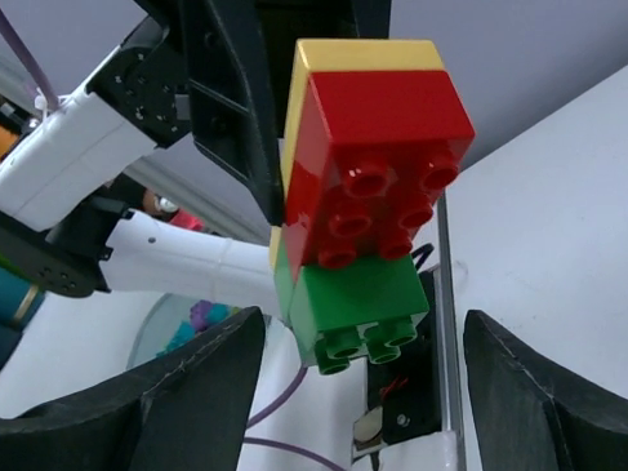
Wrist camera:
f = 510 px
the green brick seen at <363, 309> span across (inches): 1.1
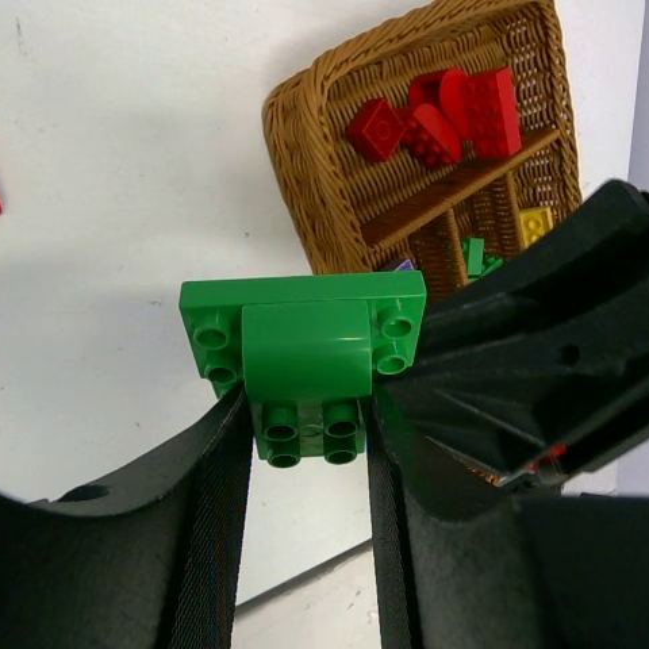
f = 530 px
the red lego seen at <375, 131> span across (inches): 1.5
